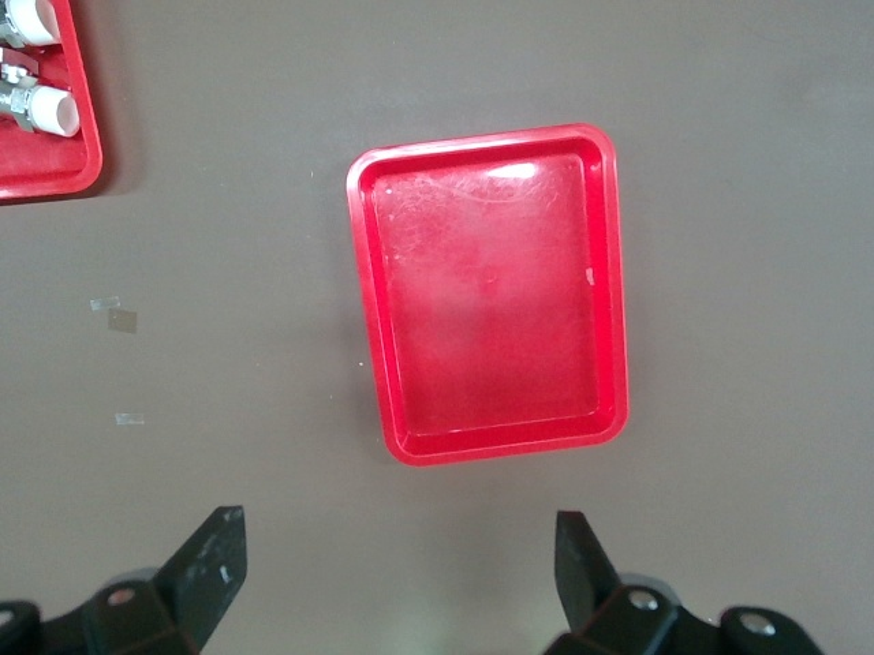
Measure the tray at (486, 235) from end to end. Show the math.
Physical span ≈ 33.0 cm
Opposite edges: (476, 136), (516, 453)
Apparent span = √((516 − 476)² + (453 − 136)²) = 320 px
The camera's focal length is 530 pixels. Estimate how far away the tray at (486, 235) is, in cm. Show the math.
Depth = focal length × physical span ÷ apparent span = 530 × 33.0 ÷ 320 = 54.7 cm
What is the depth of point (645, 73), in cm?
52.0
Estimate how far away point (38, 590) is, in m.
0.63
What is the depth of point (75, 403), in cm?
58.2
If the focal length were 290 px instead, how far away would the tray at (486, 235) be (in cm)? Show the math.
Depth = focal length × physical span ÷ apparent span = 290 × 33.0 ÷ 320 = 29.9 cm
